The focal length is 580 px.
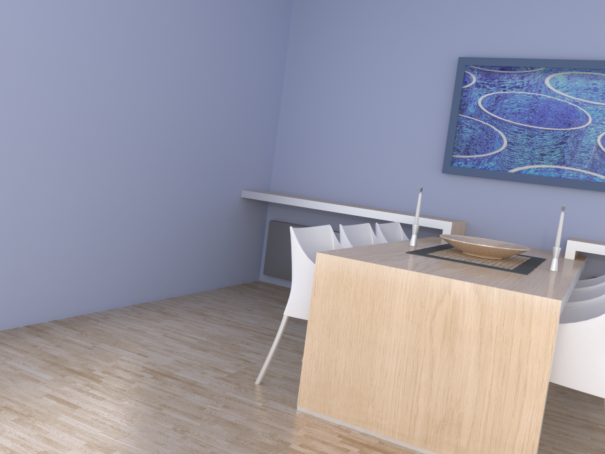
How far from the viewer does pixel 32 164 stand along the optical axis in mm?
3192

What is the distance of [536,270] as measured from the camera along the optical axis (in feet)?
9.53

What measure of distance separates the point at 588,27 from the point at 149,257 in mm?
3526

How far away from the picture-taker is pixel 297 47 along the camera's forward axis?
17.1 ft

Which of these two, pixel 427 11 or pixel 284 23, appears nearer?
pixel 427 11

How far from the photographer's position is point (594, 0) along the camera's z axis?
408 cm

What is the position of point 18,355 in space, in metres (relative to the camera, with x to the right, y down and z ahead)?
(-1.38, 0.62, 2.86)

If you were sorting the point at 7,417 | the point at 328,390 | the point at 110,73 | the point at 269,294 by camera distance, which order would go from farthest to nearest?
1. the point at 269,294
2. the point at 110,73
3. the point at 328,390
4. the point at 7,417

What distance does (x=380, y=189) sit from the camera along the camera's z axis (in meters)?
4.88

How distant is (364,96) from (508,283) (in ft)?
9.58

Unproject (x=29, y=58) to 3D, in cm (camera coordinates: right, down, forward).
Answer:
(-143, -89, 308)

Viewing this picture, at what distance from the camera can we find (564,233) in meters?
4.21

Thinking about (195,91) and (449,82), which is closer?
(195,91)

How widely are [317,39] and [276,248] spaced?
1902mm

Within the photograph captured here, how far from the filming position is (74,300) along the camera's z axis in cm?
359

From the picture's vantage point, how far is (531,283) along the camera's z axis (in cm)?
244

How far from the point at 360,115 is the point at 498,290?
3.02 meters

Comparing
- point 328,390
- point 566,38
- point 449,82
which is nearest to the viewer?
point 328,390

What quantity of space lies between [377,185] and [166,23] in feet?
6.89

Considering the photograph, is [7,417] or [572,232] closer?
[7,417]

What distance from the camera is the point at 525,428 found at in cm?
215

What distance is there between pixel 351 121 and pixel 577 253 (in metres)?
2.09

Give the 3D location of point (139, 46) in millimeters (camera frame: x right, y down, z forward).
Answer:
(-1043, -1150, 3724)
